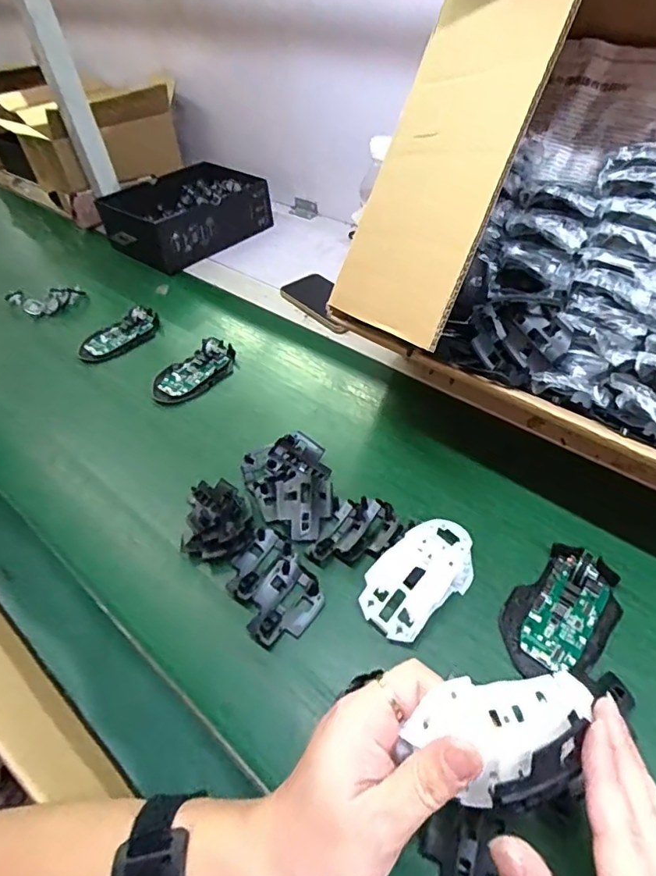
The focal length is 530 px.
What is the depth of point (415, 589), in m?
0.434
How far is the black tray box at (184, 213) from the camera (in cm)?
97.9
